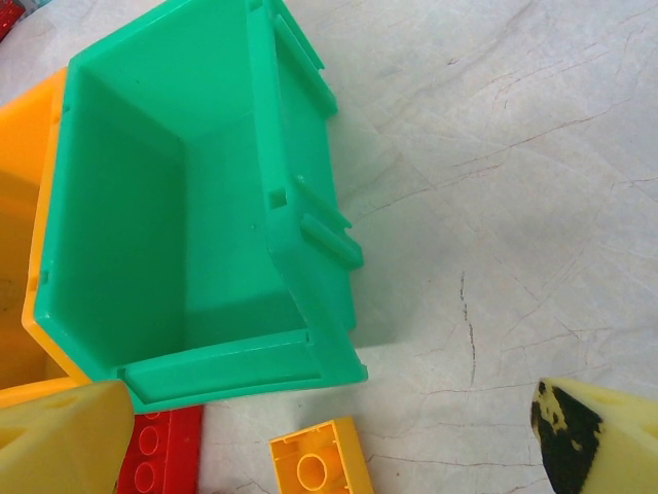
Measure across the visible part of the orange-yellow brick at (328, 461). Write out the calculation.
Real size ≈ 3.6 cm
Edges: (274, 473), (362, 454)
Size in the image = √((362 − 274)² + (473 − 454)²) = 90 px
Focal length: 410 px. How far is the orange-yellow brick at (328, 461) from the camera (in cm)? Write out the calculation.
Depth = focal length × real size ÷ size in the image = 410 × 3.6 ÷ 90 = 16.4 cm
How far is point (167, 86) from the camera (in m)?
0.222
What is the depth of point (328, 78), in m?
0.237
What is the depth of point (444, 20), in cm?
21.3
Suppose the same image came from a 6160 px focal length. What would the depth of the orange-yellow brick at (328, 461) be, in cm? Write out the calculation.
Depth = focal length × real size ÷ size in the image = 6160 × 3.6 ÷ 90 = 246.4 cm
